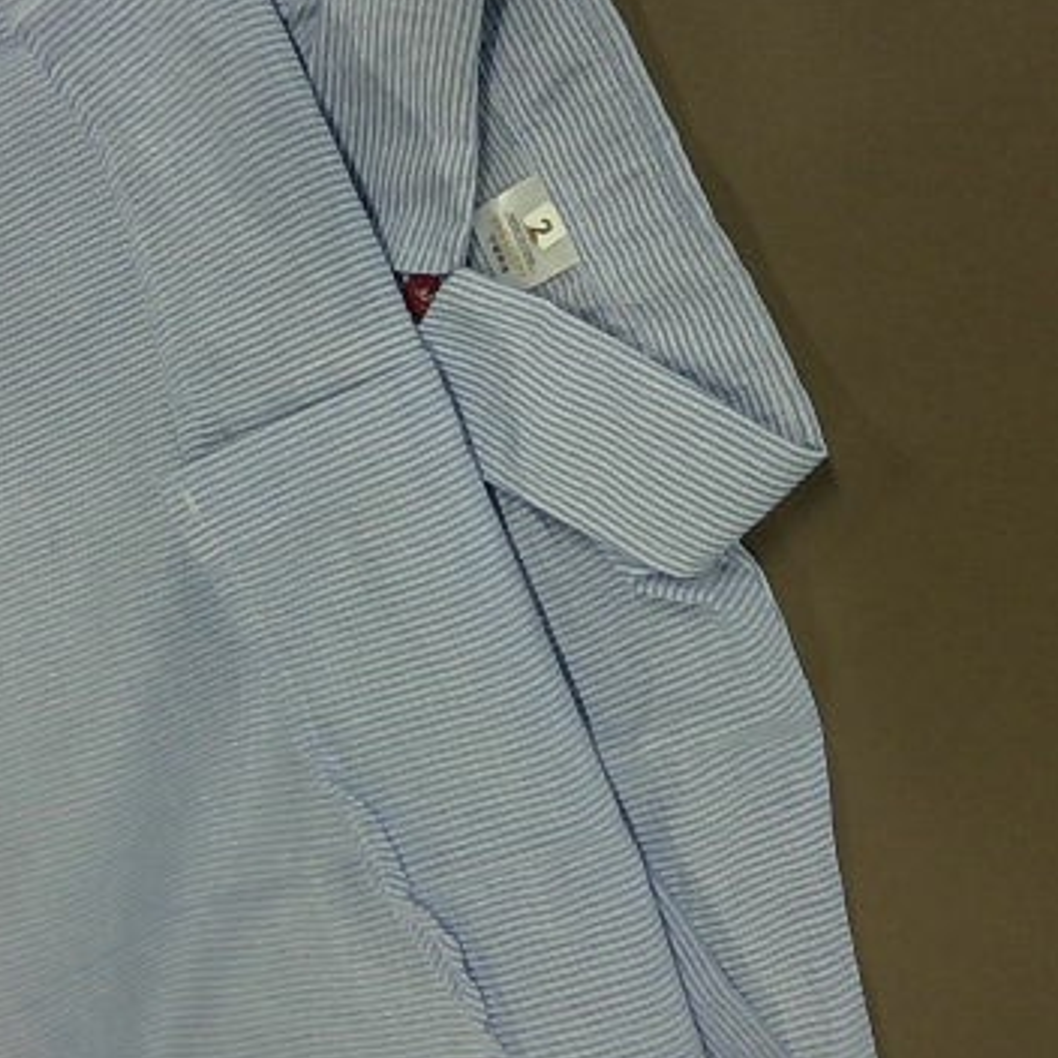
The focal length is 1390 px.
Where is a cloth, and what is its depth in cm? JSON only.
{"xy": [287, 674], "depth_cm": 37.2}
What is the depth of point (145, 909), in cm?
40.8
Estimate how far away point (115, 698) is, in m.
0.401
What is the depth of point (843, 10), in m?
0.322
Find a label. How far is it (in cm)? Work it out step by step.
Pixel: (521, 232)
Edges: (499, 196), (542, 282)
Size in the image = sqrt((542 - 499)**2 + (282 - 196)**2) = 96 px
Actual size ~ 2.3 cm
Depth = focal length * actual size / size in the image = 1390 * 2.3 / 96 = 33.3 cm
